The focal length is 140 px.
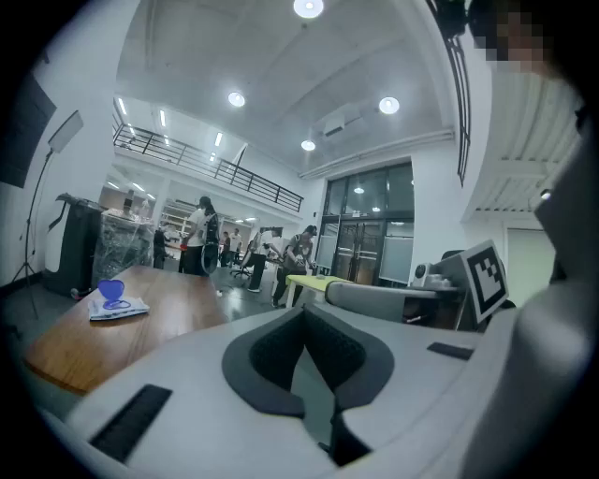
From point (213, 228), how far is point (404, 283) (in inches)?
184.60

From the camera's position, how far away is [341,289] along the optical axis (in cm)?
12.8

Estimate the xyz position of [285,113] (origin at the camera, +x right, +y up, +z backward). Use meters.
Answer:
(-0.481, 4.097, -3.740)

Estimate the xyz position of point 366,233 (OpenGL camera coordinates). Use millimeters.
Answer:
(2224, 154, -4512)

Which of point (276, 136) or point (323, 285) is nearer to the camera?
point (323, 285)

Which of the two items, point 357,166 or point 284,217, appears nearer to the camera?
point 357,166

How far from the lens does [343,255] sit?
16.264ft

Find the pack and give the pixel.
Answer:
(121, 306)

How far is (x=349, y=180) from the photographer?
5.372m

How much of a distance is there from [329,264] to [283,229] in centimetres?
317.7

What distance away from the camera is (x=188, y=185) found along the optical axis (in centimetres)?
345.4

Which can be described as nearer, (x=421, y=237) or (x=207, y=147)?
(x=421, y=237)

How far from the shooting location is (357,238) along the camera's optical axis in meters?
4.699

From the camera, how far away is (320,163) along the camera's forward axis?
578.0 centimetres

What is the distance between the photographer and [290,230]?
6.838 meters

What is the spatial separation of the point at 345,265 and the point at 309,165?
462.6cm

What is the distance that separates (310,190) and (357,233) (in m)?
3.132

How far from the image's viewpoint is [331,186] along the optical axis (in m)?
6.014
